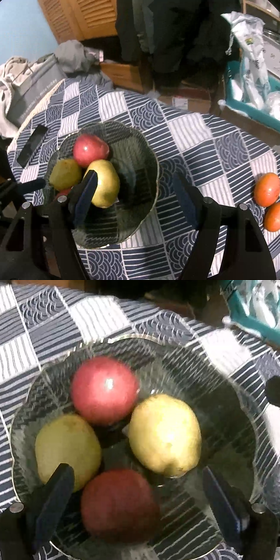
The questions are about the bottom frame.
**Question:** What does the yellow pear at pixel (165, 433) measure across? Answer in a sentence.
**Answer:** The physical width of the yellow pear at pixel (165, 433) comes out to 7.1cm.

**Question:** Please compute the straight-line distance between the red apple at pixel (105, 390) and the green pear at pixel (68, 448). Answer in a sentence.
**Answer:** The segment joining the red apple at pixel (105, 390) and the green pear at pixel (68, 448) has a length of 6.1cm.

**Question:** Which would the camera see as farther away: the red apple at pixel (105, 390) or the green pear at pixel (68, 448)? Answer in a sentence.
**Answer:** Between the red apple at pixel (105, 390) and the green pear at pixel (68, 448), the object deeper in the scene is the red apple.

